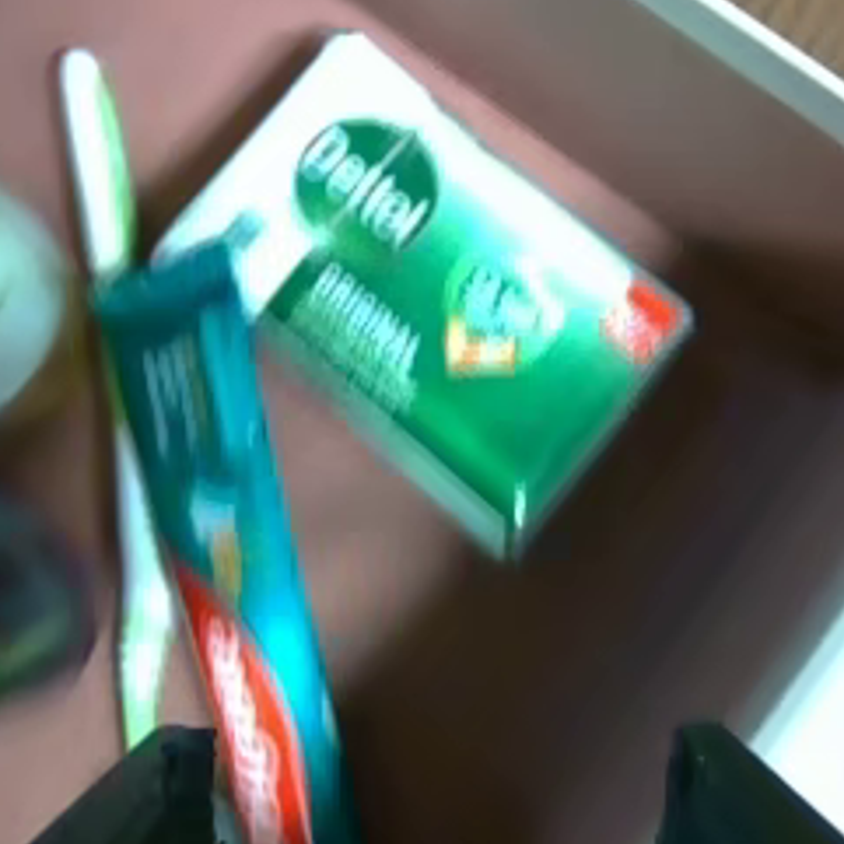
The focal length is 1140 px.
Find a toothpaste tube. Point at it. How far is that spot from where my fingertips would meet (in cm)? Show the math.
Where the fingertips would meet: at (398, 782), depth: about 9.5 cm
Toothpaste tube: at (173, 320), depth: about 20.5 cm
Ahead = object depth - fingertip depth = 20.5 - 9.5 = 11.0 cm
Right of the fingertips: about -4.2 cm
Down from the fingertips: about -4.4 cm
Straight-line distance = sqrt(ahead^2 + right^2 + down^2) = sqrt(11.0^2 + (-4.2)^2 + (-4.4)^2) = 12.6 cm
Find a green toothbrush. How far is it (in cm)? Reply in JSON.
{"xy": [89, 103], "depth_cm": 23.9}
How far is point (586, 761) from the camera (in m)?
0.22
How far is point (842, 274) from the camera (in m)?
0.18
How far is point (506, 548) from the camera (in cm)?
22.1
